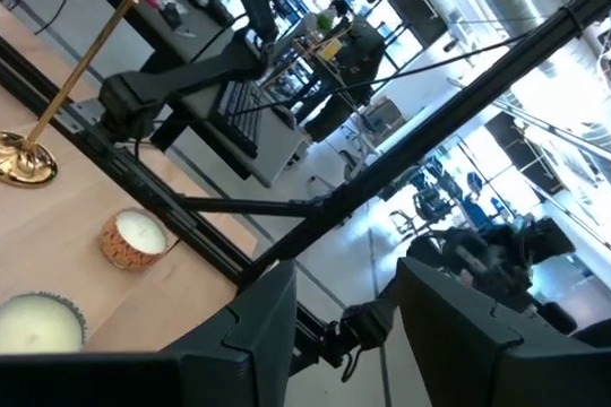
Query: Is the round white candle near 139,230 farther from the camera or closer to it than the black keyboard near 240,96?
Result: closer
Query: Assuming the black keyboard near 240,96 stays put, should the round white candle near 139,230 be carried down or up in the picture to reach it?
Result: up
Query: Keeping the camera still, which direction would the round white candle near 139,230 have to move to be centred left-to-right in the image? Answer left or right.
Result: right
